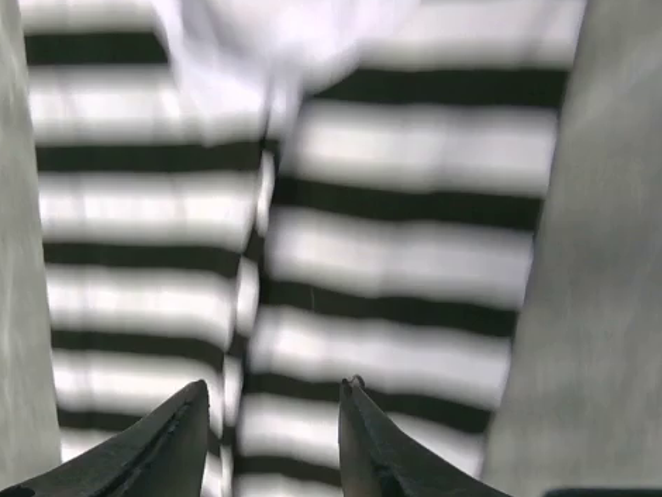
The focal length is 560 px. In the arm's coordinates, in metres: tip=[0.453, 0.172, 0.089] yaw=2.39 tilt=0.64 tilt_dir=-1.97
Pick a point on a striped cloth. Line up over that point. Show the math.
Striped cloth: pixel (228, 254)
Going straight down, the gripper lands at: (327, 324)
Error right in the image: about -0.039 m
Error up in the image: about 0.027 m
Image right, in the arm's axes = (cos(yaw), sin(yaw)) = (cos(2.39), sin(2.39)) = (-0.731, 0.683)
Image up, in the arm's axes = (-sin(yaw), cos(yaw)) = (-0.683, -0.731)
Move = error right * image right + error up * image up = -0.039 * (-0.731, 0.683) + 0.027 * (-0.683, -0.731) = (0.010, -0.046) m
Target = tip + move = (0.453, 0.172) + (0.010, -0.046) = (0.463, 0.126) m
Distance to move = sqrt(0.010^2 + (-0.046)^2) = 0.047 m
Lined up already (within 0.02 m)? 0.047 >= 0.02, so no
